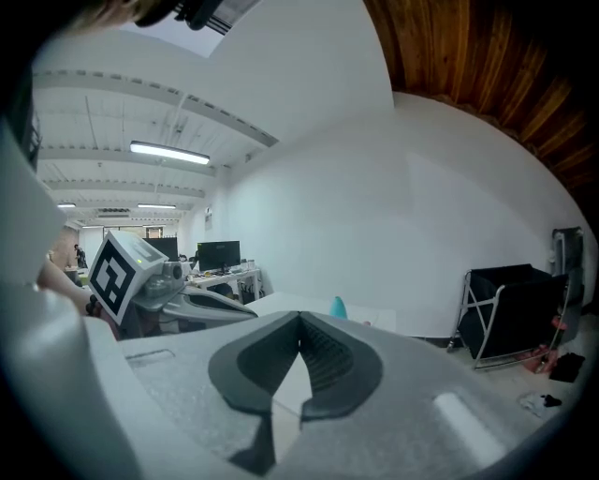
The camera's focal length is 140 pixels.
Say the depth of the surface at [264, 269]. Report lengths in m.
2.14 metres.
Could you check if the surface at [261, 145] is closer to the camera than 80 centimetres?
No.
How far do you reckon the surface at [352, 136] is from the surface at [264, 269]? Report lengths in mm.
2128 millimetres.
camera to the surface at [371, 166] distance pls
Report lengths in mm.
1235 millimetres.
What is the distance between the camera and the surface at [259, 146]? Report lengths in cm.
204 centimetres.
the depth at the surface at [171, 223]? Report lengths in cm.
448 centimetres.
